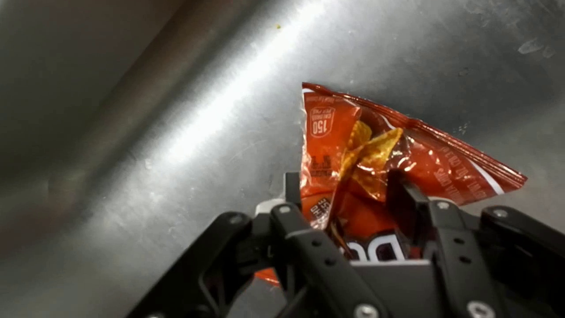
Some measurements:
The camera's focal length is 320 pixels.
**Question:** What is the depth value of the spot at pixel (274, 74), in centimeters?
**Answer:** 21.4 cm.

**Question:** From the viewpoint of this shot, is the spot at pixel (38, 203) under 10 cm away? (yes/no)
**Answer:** No.

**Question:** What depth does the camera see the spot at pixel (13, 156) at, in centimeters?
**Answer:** 17.6 cm.

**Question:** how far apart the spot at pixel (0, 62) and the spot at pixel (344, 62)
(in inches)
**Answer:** 6.7 in.

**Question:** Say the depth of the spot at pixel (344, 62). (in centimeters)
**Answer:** 20.8 cm.

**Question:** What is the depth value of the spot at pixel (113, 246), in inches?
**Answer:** 9.4 in.

